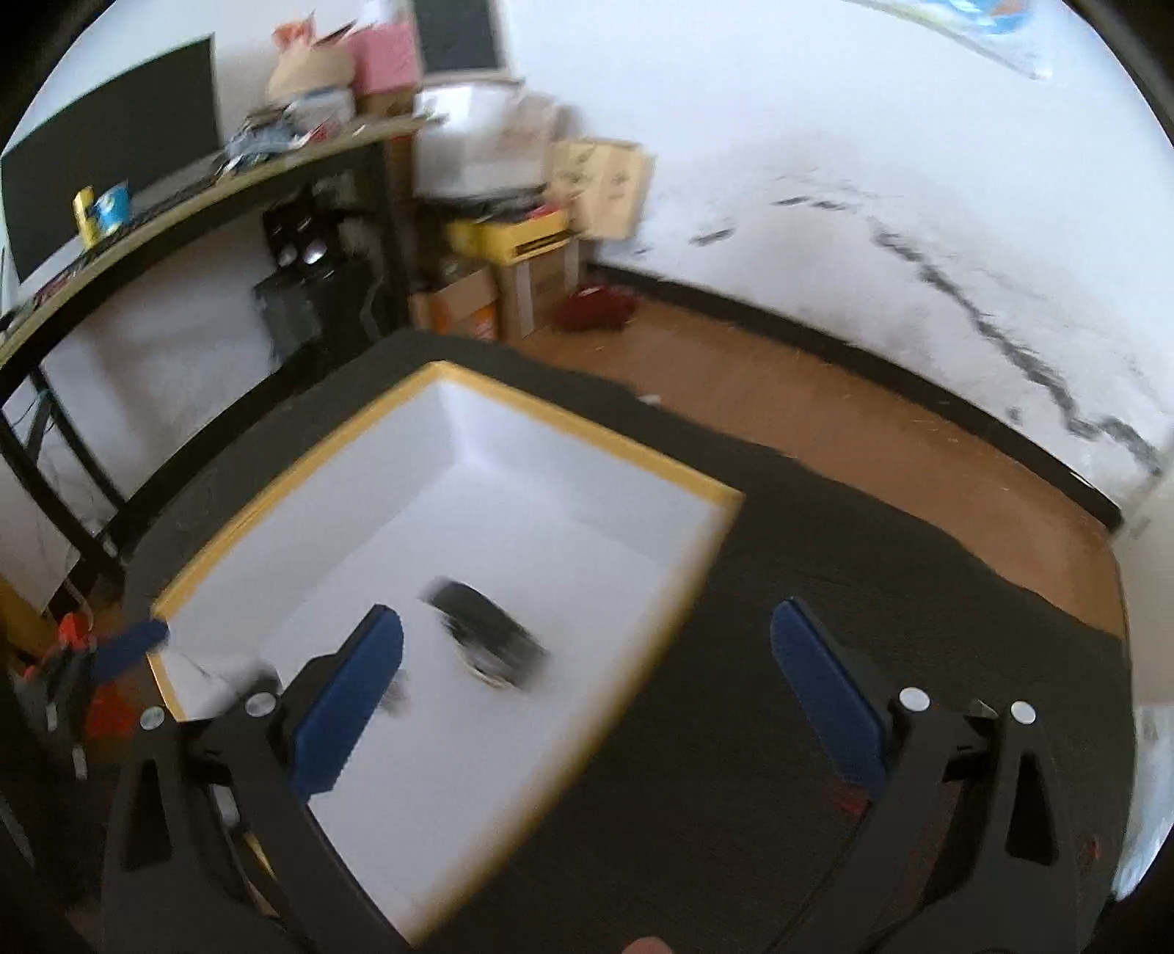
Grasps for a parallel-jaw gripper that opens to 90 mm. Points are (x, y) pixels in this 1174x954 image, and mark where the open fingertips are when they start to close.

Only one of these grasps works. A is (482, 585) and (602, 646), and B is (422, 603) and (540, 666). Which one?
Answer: B

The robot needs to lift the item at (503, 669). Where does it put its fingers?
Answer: [[456, 662], [501, 601]]

